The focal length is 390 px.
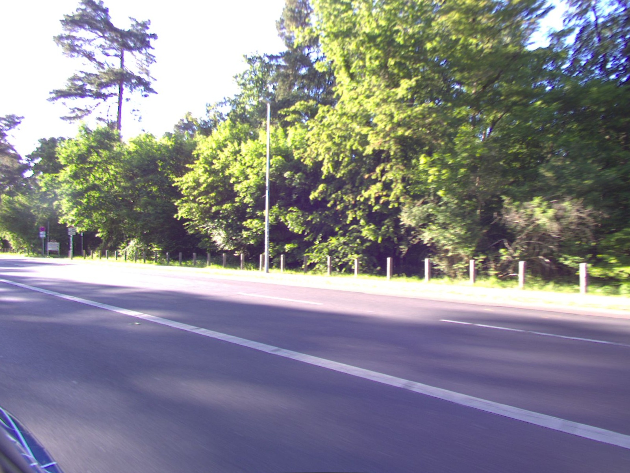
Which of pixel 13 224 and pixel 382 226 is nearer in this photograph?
pixel 382 226

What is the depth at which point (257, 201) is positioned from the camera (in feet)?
73.2

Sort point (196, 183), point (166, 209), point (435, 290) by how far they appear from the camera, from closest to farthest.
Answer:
point (435, 290)
point (196, 183)
point (166, 209)

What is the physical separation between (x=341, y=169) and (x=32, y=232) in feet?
163

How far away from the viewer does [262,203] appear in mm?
22349

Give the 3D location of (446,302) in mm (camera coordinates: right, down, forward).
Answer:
(3082, 1504, 9084)

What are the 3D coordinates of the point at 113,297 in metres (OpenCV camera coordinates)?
(-5.54, 1.62, 11.06)

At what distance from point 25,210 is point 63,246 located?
10.3 meters

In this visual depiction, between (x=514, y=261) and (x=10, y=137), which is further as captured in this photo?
(x=10, y=137)

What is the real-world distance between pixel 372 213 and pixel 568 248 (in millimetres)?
8824

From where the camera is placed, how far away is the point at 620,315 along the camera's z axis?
713 cm

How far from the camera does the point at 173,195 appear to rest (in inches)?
1262

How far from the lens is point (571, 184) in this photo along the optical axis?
43.3ft

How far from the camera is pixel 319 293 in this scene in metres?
11.2

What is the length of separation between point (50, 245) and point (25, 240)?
864cm

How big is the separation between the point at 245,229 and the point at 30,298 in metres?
13.3

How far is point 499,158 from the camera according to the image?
14.9m

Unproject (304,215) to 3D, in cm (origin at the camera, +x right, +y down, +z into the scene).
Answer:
(-56, -109, 2098)

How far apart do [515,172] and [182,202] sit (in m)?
23.6

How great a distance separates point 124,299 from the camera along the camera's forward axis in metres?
10.5

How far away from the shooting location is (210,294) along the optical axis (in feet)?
36.3

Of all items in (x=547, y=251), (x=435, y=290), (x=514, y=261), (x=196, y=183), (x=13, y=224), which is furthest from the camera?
(x=13, y=224)

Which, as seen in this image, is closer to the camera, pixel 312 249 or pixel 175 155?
pixel 312 249
